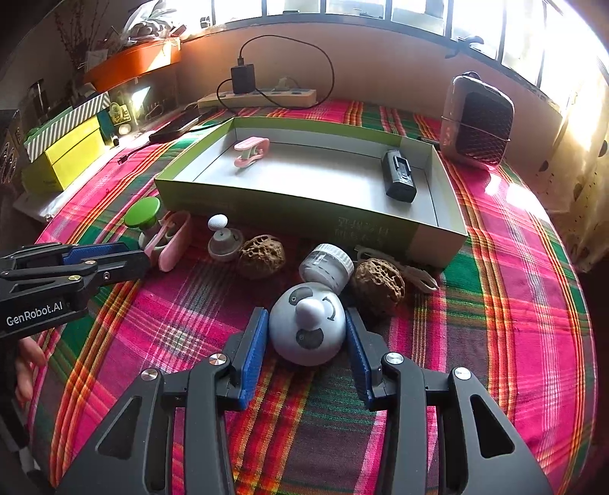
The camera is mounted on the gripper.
Q: Does the surface at 252,66 appear deeper in the image than the surface at 365,337? Write 1 for yes and 0 for no.
A: 1
Q: How much distance lies between the surface at 263,374 and the surface at 424,91, point to point in meters?
A: 0.582 meters
Q: Tell me the distance between the camera and the surface at 263,374. Report lengths in meters.
A: 0.109 meters
Q: From the camera's point of view, is the surface at 310,95 or the surface at 167,178 farther away?
A: The surface at 310,95
Q: Is the surface at 424,91 or is the surface at 139,327 the farther one from the camera?
A: The surface at 424,91
Q: Based on this photo, what's the distance between the surface at 139,327 and the surface at 310,95 in meters?
A: 0.447 meters
